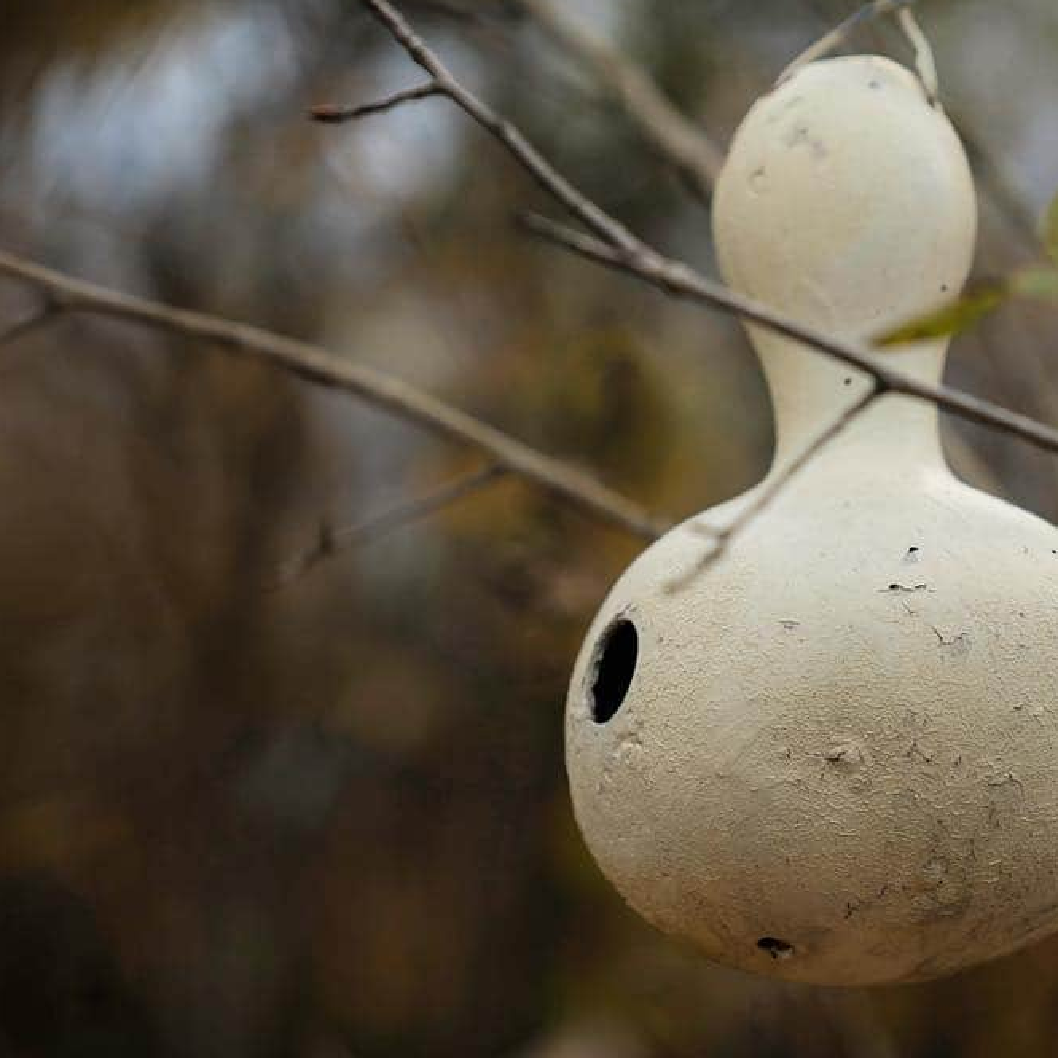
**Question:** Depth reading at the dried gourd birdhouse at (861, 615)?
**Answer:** Approximately 79.0 centimetres.

